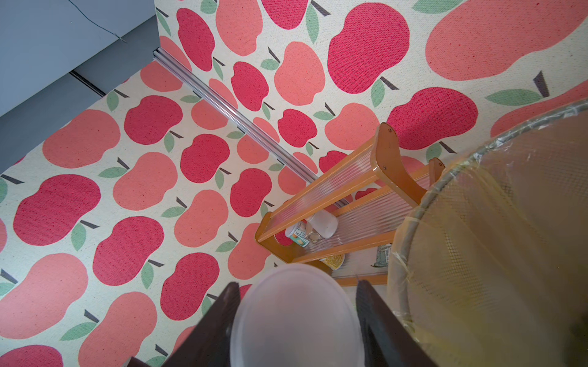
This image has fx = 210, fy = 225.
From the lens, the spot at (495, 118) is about 395 mm away.
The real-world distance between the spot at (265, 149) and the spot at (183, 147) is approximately 307 mm.
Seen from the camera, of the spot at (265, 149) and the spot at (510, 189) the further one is the spot at (265, 149).
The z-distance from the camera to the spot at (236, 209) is 776 mm.
